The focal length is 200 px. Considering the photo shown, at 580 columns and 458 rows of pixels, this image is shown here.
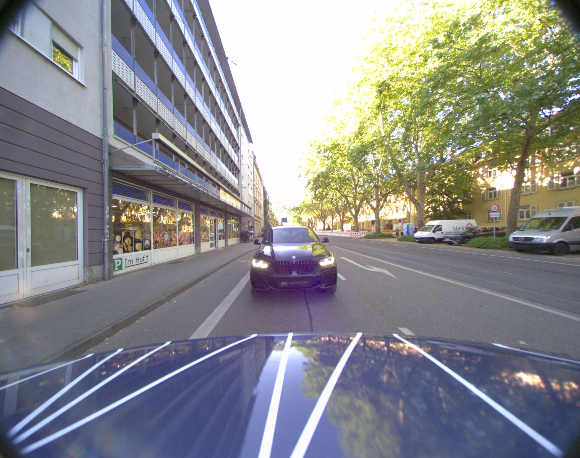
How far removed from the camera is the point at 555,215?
37.6ft

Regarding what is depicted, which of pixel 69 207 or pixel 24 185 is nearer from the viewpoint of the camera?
pixel 24 185

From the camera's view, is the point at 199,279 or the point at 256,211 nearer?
the point at 199,279

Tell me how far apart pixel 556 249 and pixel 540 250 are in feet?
1.97

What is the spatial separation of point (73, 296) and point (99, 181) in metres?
2.98

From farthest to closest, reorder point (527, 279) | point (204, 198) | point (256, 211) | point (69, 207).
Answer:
point (256, 211) > point (204, 198) > point (527, 279) > point (69, 207)

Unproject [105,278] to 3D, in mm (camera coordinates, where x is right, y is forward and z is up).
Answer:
(-5084, 5577, -1304)

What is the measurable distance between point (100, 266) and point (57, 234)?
1.22 metres

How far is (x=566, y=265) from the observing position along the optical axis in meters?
8.65

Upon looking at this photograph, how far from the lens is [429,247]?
16.8 metres

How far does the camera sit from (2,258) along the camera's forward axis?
374cm

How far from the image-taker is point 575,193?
19.4 metres

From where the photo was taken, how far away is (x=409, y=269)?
8.08 meters

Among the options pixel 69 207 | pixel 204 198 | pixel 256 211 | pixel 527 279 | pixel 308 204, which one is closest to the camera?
pixel 69 207

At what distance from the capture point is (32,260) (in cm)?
421

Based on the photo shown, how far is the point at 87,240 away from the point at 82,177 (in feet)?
5.20

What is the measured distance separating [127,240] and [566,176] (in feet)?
122

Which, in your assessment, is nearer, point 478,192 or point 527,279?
point 527,279

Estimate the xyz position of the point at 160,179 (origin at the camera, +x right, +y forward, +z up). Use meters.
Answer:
(-4.02, 6.25, 1.60)

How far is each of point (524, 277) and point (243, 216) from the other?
852 inches

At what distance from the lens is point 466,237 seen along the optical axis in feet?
56.2

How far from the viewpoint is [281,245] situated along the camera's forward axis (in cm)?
661

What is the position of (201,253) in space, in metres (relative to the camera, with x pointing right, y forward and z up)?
(-5.64, 12.77, -1.41)
